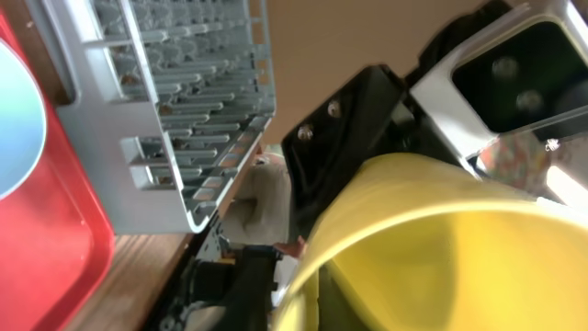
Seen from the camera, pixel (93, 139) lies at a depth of 0.29 m.
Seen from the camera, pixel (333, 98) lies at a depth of 0.15 m.
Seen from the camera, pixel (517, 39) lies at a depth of 0.12 m.
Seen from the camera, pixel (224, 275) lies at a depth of 0.46 m.
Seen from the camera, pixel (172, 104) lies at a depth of 0.45 m.
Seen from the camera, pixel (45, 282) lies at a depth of 0.27 m.
